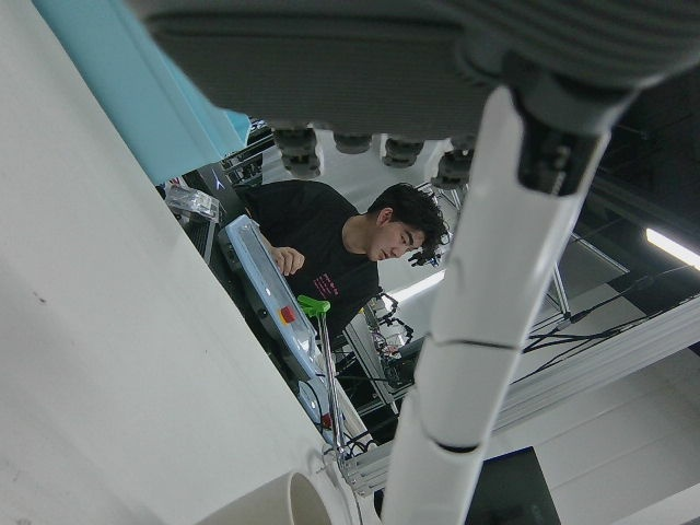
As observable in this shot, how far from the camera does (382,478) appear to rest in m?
0.832

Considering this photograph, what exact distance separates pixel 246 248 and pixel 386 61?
779 millimetres

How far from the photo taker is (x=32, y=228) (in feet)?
1.146

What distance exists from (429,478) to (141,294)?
16.03 inches

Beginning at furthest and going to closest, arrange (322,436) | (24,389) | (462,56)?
(322,436), (24,389), (462,56)

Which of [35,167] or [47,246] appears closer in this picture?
[47,246]

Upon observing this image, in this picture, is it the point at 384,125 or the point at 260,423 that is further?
the point at 260,423

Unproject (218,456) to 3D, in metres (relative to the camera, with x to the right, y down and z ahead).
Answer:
(-0.120, 0.176, 0.453)

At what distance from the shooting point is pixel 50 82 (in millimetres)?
476

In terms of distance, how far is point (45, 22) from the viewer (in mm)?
528

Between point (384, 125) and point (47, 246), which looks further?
point (47, 246)

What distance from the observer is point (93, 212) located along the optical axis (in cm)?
44.0

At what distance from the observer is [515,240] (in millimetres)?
77

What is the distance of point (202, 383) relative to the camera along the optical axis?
1.614 feet

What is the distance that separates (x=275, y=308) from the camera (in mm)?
828

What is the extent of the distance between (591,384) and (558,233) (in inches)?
32.57

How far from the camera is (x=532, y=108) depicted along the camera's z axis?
70 millimetres

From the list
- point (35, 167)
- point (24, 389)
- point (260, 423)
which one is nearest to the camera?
point (24, 389)

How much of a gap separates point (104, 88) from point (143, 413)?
1.242ft

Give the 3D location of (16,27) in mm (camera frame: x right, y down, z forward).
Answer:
(-306, -213, 460)

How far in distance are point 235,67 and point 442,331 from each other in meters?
0.057

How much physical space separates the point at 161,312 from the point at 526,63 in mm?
463

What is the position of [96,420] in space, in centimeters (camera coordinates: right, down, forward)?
(-16.3, 10.2, 32.3)
